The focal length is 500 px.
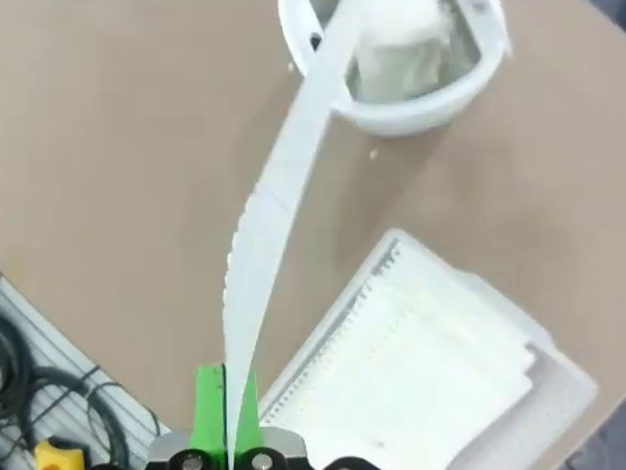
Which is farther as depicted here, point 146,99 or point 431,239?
point 146,99

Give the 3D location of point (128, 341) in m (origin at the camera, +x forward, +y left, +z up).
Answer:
(0.505, 0.196, -0.112)

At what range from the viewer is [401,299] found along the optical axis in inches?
17.08

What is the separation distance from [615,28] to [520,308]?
0.897 feet

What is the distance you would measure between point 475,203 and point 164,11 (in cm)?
34.3

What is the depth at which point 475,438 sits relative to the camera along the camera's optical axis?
1.438 feet

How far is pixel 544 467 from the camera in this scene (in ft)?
1.418

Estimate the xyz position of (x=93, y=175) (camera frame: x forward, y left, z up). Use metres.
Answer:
(0.490, 0.226, 0.065)

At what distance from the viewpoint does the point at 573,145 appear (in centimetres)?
39.8

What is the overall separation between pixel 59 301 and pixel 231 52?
331mm

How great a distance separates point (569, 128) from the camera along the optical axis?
0.398 meters

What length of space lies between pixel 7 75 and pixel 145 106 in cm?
20.3

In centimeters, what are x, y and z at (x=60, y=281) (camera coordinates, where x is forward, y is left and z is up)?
(51.5, 28.1, -4.8)

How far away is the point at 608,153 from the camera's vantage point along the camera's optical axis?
39.2 centimetres

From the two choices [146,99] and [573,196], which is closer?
[573,196]

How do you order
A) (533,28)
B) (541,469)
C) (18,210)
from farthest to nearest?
(18,210), (541,469), (533,28)

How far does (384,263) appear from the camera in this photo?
1.411 feet

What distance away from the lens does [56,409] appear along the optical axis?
70.9 centimetres

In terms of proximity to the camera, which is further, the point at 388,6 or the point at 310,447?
the point at 310,447

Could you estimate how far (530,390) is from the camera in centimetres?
41.7

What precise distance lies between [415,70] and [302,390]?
0.989ft

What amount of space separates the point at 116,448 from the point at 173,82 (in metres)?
0.555

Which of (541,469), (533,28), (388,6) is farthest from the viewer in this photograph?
(541,469)
